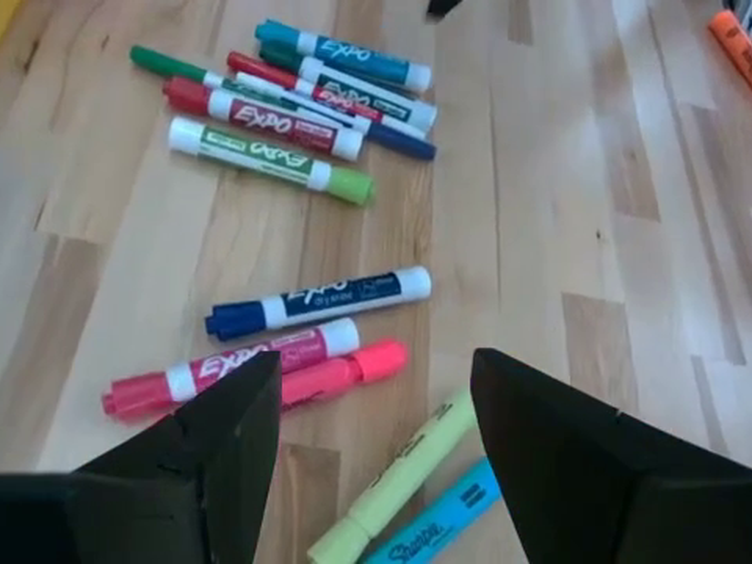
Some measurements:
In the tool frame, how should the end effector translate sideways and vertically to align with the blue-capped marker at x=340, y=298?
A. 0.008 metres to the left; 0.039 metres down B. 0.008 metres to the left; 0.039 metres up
A
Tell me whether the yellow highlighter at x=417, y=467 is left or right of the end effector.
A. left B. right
B
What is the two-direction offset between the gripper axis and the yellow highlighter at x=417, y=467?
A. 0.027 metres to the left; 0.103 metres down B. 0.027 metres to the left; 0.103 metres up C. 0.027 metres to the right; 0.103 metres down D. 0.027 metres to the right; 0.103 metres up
C
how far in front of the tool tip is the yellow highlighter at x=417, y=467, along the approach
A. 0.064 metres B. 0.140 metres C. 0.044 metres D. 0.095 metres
D
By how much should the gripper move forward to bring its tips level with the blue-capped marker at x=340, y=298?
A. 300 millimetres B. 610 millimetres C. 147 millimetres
C
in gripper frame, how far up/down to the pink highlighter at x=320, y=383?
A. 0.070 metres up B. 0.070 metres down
B
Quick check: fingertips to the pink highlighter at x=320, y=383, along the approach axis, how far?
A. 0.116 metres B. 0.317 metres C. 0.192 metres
A
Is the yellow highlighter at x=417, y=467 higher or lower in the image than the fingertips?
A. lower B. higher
A
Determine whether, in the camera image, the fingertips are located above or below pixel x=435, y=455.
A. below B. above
B
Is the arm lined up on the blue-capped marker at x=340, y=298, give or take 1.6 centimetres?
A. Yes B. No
B
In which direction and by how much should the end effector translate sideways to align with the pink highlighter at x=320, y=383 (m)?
0.018 metres to the left
